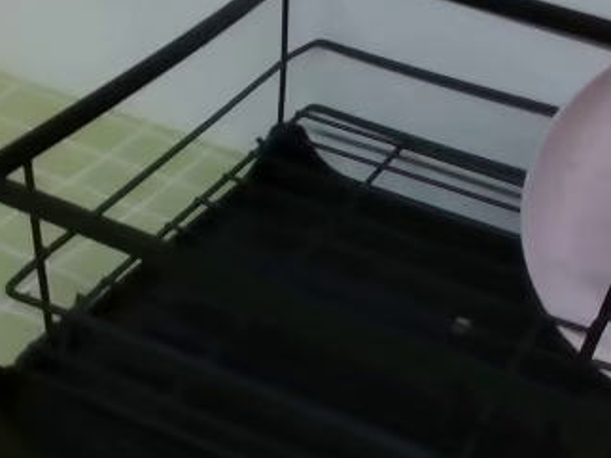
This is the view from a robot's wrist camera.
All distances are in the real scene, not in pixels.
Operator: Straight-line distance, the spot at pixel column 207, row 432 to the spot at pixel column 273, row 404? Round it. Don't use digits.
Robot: Four centimetres
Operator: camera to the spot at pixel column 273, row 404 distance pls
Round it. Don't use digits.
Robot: Fifty-three centimetres
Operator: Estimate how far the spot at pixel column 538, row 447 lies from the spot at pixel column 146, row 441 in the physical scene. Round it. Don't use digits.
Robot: Eighteen centimetres
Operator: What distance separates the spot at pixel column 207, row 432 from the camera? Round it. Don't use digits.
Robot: Fifty-one centimetres
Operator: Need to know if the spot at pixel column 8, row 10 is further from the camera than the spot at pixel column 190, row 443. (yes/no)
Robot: Yes
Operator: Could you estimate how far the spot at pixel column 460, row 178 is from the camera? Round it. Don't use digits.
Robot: Seventy centimetres
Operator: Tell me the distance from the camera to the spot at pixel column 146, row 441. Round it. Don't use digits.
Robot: Fifty centimetres
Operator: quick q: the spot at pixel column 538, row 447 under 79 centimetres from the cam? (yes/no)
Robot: Yes
